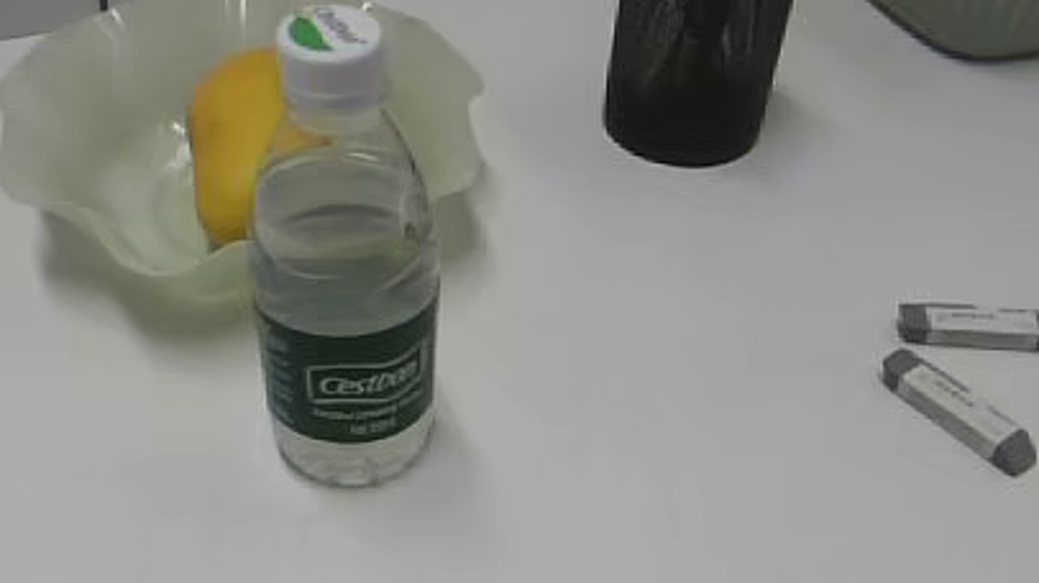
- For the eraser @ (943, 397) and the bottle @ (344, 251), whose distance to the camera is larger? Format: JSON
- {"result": "eraser"}
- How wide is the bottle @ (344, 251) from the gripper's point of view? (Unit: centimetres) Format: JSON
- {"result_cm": 6}
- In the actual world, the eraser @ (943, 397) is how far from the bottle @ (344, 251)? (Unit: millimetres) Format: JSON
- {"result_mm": 249}
